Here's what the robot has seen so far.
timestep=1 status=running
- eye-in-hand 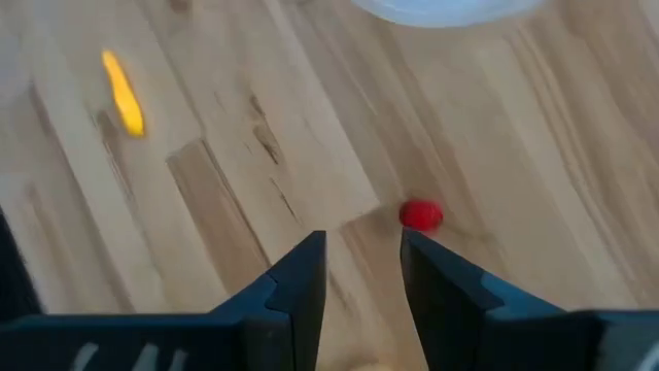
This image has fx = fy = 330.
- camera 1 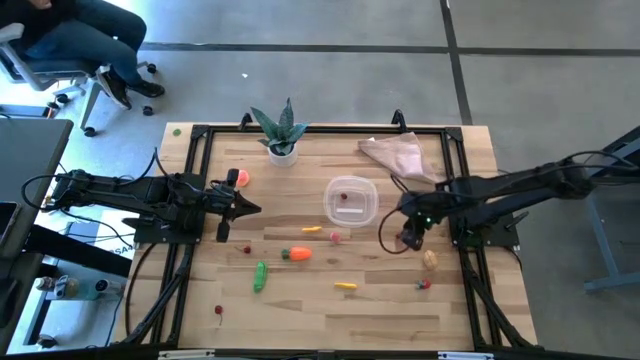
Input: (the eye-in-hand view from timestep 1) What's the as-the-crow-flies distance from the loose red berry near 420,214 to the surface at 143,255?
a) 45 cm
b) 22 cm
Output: b
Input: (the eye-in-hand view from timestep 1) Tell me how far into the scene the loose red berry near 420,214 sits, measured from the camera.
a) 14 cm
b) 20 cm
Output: b
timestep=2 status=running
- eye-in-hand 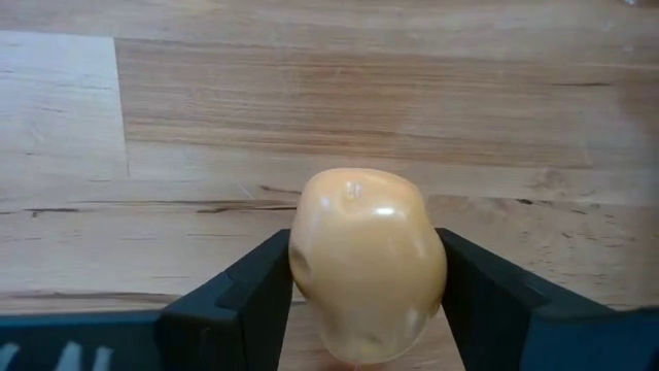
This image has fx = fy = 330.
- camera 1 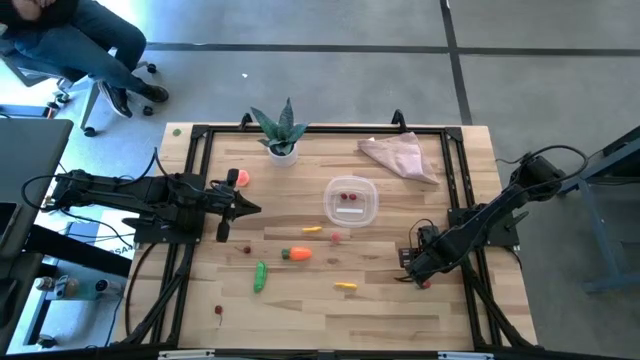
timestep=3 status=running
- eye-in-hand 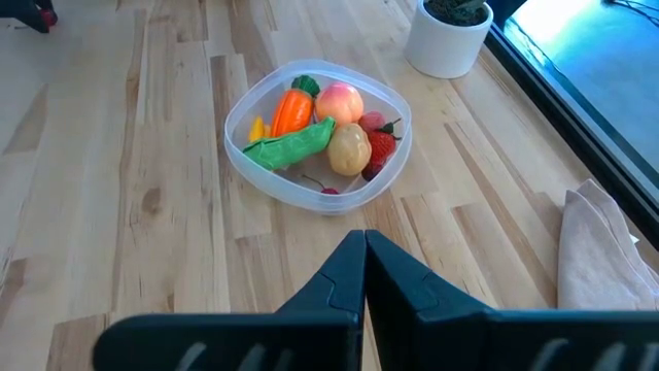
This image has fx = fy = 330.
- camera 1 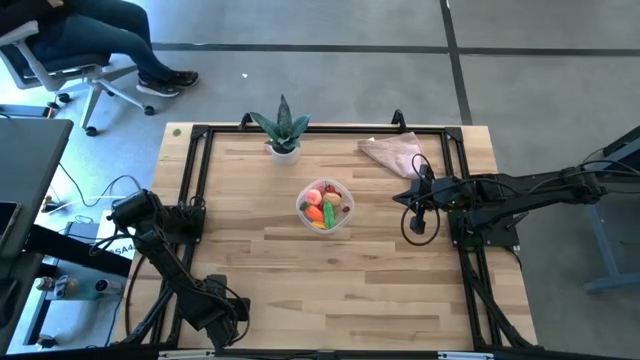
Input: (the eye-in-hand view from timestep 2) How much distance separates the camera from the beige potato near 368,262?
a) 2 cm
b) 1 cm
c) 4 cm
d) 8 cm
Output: d
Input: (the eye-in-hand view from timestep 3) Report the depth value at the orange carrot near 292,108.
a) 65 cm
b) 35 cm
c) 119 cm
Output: b
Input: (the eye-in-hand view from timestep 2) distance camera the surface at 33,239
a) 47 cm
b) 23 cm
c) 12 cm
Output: c
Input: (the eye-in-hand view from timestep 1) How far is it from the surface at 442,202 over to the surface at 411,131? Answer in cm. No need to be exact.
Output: 5 cm
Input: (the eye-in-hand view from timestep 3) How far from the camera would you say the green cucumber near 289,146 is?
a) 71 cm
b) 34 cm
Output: b
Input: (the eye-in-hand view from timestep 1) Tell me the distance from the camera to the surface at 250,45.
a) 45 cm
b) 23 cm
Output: b
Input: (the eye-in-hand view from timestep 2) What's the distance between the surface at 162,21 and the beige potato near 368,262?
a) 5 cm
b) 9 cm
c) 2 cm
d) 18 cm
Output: b
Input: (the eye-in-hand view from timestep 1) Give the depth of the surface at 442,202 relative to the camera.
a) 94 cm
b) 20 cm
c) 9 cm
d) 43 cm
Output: b
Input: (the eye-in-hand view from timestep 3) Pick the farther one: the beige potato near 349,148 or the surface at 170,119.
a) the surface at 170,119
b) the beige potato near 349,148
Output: a
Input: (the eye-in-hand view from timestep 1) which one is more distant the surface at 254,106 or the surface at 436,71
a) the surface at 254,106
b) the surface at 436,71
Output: a
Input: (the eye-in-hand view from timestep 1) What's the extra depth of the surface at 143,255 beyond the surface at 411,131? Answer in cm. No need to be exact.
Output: 6 cm
